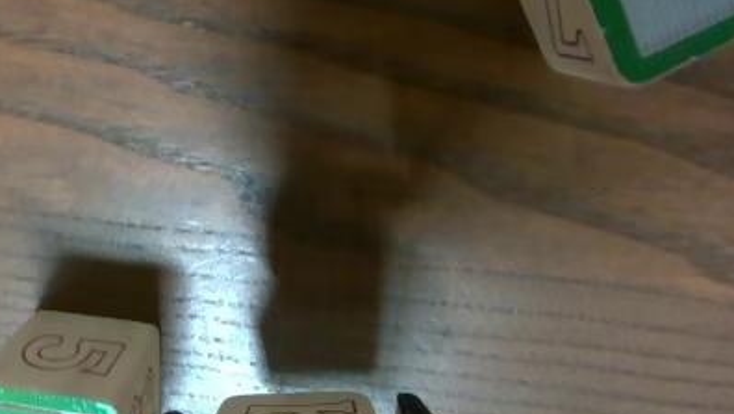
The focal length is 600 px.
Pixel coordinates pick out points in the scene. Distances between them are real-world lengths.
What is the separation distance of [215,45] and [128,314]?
62 mm

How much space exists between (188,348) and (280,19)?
0.07 m

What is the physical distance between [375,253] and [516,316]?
0.03 metres

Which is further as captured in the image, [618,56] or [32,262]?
[32,262]

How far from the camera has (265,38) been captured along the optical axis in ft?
0.37

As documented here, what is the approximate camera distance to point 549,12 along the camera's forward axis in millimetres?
103

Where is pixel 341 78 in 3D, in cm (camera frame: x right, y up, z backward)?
(-0.5, 2.4, -11.7)

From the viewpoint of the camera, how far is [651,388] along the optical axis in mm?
139

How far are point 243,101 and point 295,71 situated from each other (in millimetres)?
12

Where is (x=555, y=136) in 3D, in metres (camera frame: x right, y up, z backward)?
(0.035, 0.013, -0.122)

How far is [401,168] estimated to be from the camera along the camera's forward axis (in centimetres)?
12.2

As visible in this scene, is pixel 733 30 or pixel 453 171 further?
pixel 453 171

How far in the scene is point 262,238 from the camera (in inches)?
4.92

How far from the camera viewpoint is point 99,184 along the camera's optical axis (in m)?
0.12

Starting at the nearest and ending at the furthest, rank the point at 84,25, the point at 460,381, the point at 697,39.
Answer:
the point at 697,39
the point at 84,25
the point at 460,381

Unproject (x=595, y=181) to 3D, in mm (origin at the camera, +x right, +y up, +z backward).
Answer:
(44, 5, -125)

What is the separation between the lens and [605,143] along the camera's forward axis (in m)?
0.12

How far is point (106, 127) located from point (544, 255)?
0.304 ft

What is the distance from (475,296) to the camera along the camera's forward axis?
13.1 cm

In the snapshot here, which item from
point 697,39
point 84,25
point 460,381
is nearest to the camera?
point 697,39

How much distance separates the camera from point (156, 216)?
122 millimetres

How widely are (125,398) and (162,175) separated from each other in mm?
45
